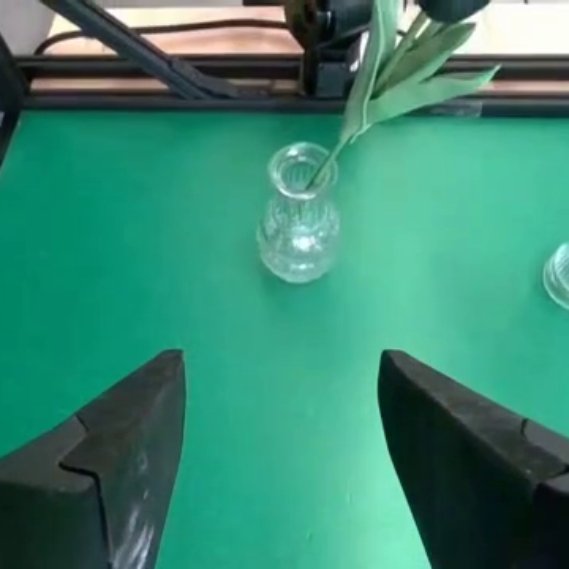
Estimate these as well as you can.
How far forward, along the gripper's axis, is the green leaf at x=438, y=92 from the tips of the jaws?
192 mm.

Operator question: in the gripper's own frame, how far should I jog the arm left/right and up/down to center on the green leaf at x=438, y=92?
96 mm to the right, 57 mm up.

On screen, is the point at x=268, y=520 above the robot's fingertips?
No.

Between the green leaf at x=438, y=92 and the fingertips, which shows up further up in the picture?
The green leaf at x=438, y=92.

